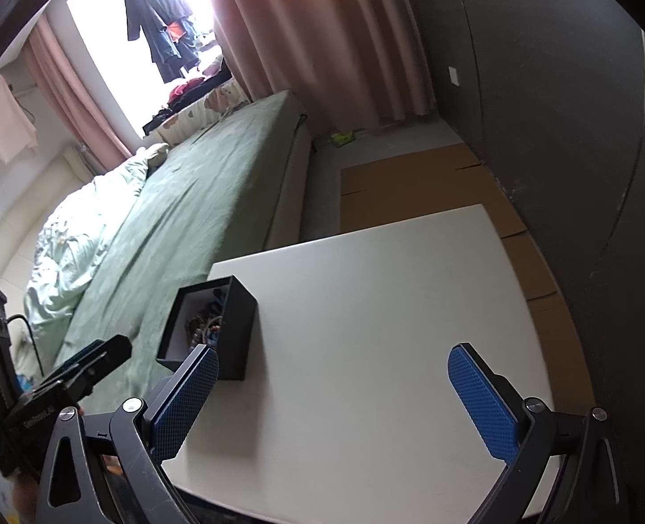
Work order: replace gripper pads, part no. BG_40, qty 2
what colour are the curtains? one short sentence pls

The curtains are pink.

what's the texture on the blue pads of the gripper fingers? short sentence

The blue pads have a fine grid of small raised bumps.

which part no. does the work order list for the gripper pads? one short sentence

The part number listed is BG_40.

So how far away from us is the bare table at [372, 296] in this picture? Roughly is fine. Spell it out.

Twelve inches

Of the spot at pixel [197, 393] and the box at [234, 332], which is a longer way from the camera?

The box at [234, 332]

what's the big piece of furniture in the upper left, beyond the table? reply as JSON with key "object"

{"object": "bed"}

